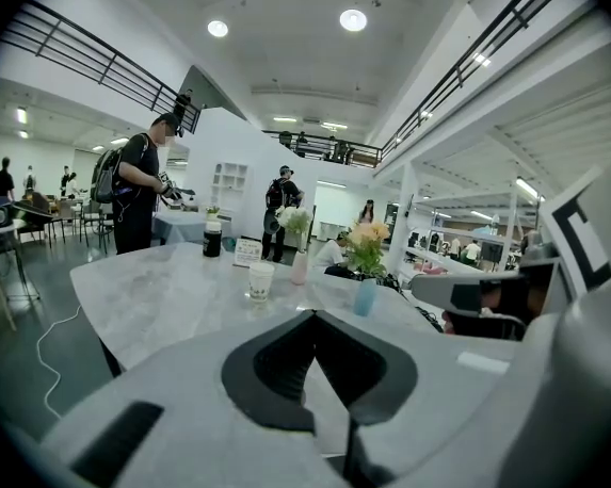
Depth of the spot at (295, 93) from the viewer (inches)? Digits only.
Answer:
180.6
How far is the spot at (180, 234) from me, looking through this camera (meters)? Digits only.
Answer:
1.166
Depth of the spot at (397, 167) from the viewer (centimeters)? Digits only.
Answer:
313.3
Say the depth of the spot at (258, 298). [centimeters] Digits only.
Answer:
45.5
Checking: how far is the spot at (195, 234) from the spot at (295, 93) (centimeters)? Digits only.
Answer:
646.2
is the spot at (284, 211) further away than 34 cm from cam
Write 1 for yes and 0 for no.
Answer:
1
